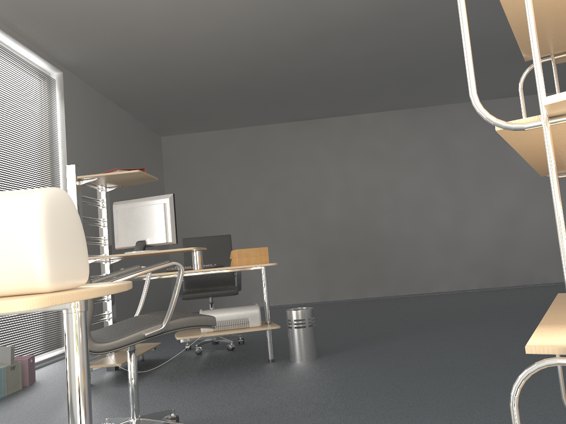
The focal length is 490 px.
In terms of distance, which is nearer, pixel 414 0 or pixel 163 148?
pixel 414 0

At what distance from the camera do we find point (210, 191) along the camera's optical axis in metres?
8.12

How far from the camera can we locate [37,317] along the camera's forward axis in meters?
4.46

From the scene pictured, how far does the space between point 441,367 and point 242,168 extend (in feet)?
18.4

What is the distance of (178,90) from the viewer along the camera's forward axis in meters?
6.19

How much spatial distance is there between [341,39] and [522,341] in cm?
337

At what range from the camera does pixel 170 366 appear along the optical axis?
12.5ft

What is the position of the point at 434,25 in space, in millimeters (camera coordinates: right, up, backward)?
(1555, 1911, -5022)

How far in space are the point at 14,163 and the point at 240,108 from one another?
3483 millimetres

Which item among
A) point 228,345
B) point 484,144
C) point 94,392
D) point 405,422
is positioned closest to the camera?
point 405,422

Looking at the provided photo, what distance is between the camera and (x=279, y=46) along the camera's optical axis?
17.0ft

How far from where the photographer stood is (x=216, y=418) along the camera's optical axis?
241 cm

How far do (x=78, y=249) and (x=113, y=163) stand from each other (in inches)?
228

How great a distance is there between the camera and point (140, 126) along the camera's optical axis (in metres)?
7.33

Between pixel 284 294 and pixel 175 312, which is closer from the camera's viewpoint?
pixel 175 312

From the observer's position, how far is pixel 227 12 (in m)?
4.39

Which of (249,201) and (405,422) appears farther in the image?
(249,201)

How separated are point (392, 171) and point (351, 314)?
278cm

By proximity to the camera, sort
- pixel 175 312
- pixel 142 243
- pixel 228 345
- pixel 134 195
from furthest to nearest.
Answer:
pixel 134 195, pixel 228 345, pixel 142 243, pixel 175 312

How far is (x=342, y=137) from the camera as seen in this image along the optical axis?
8.00 metres

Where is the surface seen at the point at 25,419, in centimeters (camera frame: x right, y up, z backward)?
(-142, -115, -271)

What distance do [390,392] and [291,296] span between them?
208 inches

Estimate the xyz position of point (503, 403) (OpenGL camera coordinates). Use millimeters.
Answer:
(1015, -885, -2258)
